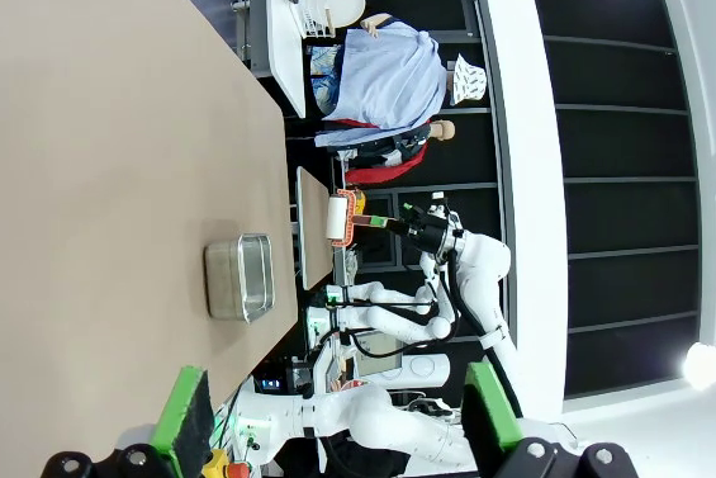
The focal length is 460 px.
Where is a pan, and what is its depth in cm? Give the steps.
Pixel: (238, 275)
Endpoints: (235, 237), (242, 321)
Span in the image = √((242 - 235)² + (321 - 237)²) = 84 px
True span ≈ 11.4 cm
Distance from the camera = focal length × true span / span in the image = 460 × 11.4 / 84 = 62.4 cm
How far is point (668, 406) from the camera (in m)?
3.917
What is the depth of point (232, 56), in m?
0.797
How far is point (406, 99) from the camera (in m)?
2.079
